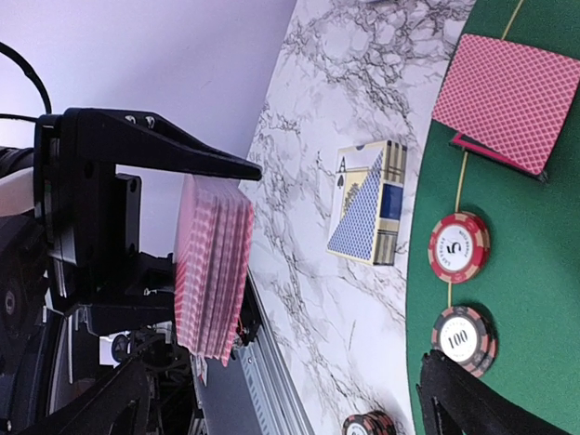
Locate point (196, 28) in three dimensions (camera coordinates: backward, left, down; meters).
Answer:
(-0.470, 0.159, -0.325)

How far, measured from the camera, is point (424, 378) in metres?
0.09

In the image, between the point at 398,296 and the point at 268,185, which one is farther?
the point at 268,185

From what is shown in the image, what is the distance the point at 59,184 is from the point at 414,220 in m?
0.21

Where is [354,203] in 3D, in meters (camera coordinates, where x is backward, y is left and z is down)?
(-0.246, -0.050, -0.011)

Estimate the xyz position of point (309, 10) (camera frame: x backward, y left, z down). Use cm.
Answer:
(-41.1, -3.2, -30.9)

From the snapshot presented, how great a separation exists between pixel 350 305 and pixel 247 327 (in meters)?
0.24

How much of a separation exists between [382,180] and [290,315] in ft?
0.68

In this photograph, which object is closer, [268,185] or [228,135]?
[268,185]

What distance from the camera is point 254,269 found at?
0.48 metres

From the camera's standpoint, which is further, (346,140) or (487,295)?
(346,140)

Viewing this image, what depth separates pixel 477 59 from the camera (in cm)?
15.5

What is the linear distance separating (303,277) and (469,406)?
0.28 metres

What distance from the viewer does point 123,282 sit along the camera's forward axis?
15.3 cm

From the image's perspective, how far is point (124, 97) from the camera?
496 millimetres

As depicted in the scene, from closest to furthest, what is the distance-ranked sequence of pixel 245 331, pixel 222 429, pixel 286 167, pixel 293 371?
1. pixel 293 371
2. pixel 286 167
3. pixel 245 331
4. pixel 222 429

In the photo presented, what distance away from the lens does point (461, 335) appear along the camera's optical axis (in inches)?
6.10

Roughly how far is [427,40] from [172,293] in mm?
250

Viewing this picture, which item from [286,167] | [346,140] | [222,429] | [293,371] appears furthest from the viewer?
[222,429]

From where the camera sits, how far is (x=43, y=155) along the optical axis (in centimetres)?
10.9

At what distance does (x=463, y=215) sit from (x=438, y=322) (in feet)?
0.21

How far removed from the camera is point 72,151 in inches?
4.24

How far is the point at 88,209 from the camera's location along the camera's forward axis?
0.409ft
